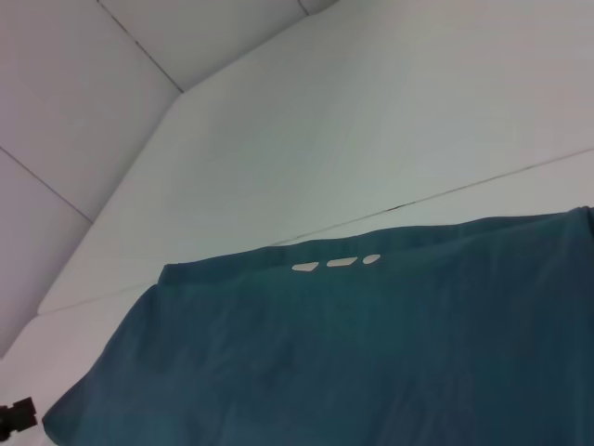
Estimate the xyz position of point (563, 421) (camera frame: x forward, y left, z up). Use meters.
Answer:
(0.276, -0.127, -0.095)

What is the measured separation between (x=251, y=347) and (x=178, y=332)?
0.13 meters

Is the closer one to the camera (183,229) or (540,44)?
(540,44)

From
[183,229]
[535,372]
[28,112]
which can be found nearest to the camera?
[535,372]

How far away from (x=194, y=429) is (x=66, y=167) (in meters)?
0.77

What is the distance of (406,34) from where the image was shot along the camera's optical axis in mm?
719

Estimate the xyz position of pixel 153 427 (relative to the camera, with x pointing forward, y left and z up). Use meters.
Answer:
(0.491, 0.129, -0.175)

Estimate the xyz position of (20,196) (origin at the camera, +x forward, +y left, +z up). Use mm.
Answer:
(1004, 498, 52)

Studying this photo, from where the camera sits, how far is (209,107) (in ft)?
3.55

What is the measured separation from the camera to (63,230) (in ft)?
3.46

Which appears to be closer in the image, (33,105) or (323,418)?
(323,418)

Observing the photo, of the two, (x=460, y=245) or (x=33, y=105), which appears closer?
(x=460, y=245)

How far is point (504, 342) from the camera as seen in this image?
0.33m

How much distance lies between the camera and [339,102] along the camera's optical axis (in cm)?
71.2

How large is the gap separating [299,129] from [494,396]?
492 mm

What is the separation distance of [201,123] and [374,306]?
71.4cm

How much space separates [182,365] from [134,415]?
0.200 ft

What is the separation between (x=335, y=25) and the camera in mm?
922

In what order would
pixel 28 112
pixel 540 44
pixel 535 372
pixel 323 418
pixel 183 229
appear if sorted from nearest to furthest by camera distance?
pixel 535 372 < pixel 323 418 < pixel 540 44 < pixel 183 229 < pixel 28 112

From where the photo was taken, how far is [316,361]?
41.7 centimetres

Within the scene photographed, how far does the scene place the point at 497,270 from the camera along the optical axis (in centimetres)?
36.7

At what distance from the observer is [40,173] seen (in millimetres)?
1037

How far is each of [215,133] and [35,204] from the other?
0.36m
